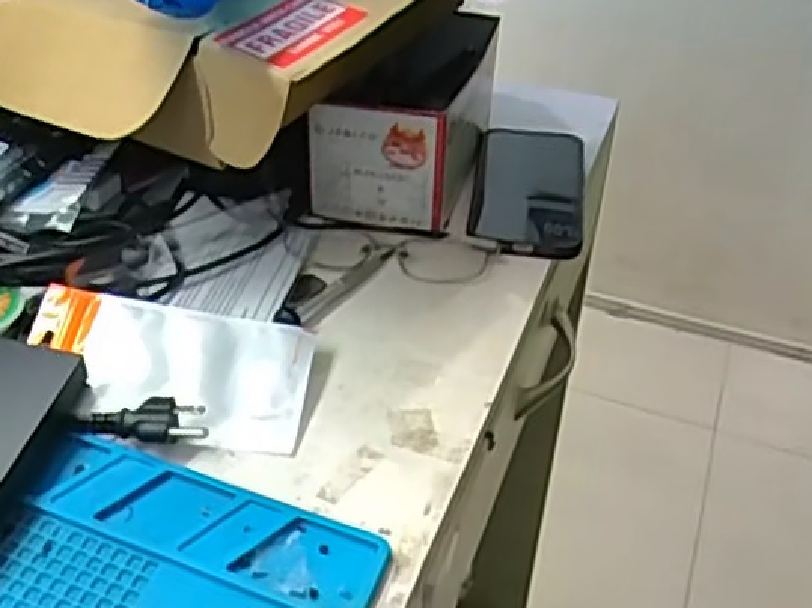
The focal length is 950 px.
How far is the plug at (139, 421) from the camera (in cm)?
49.0
